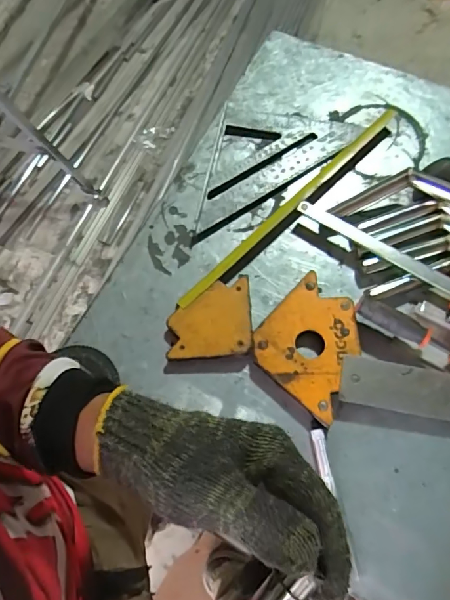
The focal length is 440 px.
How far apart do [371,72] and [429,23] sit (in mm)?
1443

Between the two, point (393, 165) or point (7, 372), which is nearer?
point (7, 372)

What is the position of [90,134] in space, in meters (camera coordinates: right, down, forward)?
(-0.472, -0.580, 1.546)

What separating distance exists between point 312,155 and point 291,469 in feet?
1.264

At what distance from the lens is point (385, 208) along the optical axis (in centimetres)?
49.1

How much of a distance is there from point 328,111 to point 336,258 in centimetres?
20.0

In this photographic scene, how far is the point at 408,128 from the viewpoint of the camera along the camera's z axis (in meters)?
0.522

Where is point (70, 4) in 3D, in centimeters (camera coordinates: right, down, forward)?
(-62.5, -119.3, 178.7)

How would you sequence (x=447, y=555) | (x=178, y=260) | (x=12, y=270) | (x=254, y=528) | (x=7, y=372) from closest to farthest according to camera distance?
(x=254, y=528) < (x=7, y=372) < (x=447, y=555) < (x=178, y=260) < (x=12, y=270)

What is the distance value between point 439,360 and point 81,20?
1938mm

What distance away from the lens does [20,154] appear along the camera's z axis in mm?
1511

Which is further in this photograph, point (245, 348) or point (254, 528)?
point (245, 348)

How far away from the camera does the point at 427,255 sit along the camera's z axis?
45.7 centimetres

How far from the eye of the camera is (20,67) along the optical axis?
1.644 metres

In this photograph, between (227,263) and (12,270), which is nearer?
(227,263)

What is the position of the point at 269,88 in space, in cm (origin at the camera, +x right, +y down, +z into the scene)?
(5.7, -26.8, 55.8)

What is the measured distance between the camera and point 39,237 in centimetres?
145.5

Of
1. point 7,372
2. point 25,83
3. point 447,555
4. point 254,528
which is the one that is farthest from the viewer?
point 25,83

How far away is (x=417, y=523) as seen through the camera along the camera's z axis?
0.387m

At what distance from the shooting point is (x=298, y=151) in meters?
0.519

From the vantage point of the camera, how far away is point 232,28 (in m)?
1.703

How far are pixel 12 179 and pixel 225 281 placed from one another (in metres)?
1.339

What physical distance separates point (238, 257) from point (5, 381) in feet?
0.859
